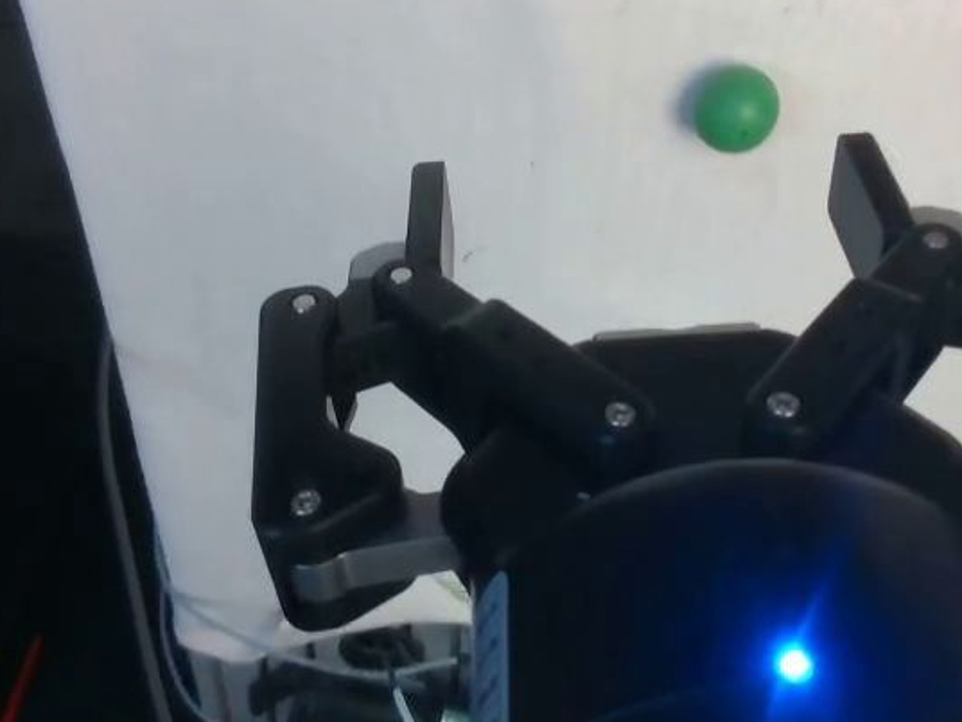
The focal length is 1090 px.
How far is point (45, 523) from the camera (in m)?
1.197
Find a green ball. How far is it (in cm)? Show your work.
Position in the image: (734, 105)
Opposite edges: (718, 150), (756, 68)
Apparent span = sqrt((756 - 718)^2 + (150 - 68)^2) = 90 px
Actual span ≈ 4.3 cm
Depth = focal length * actual span / apparent span = 1090 * 4.3 / 90 = 52.1 cm
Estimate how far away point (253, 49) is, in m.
0.568
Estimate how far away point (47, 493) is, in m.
1.225
